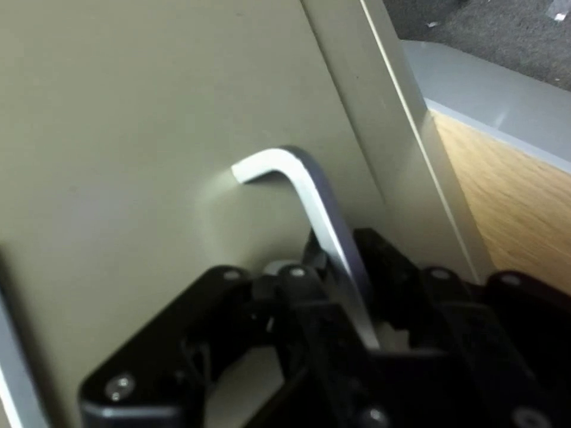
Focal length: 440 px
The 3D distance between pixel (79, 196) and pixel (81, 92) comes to 0.04 metres.
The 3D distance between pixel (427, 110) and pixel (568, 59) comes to 0.95 metres.
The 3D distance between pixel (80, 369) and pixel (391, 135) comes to 0.24 metres.
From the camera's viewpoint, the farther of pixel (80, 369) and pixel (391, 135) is pixel (391, 135).
